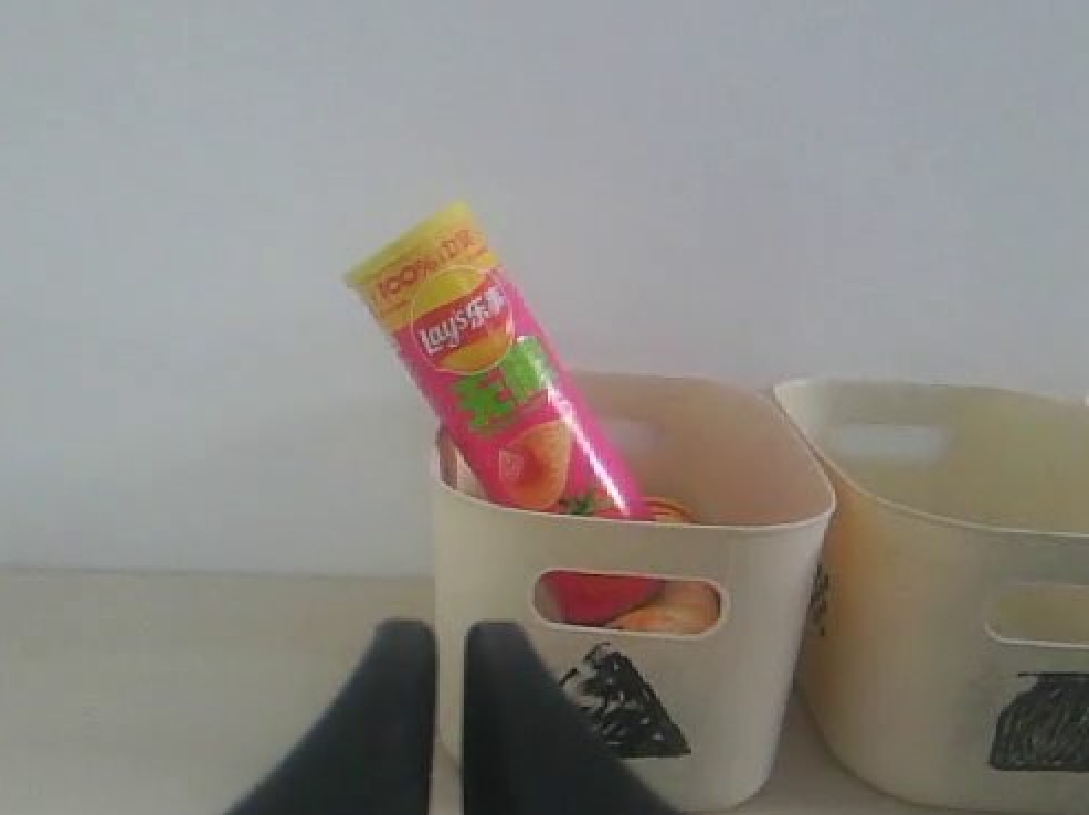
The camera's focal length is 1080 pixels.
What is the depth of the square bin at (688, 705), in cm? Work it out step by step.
True size ≈ 15.8 cm
Edges: (436, 534), (802, 621)
Apparent size = √((802 - 436)² + (621 - 534)²) = 376 px
Distance from the camera = focal length · true size / apparent size = 1080 · 15.8 / 376 = 45.4 cm
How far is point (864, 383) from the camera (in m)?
0.647
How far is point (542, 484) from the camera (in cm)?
51.0
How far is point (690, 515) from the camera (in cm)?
65.6
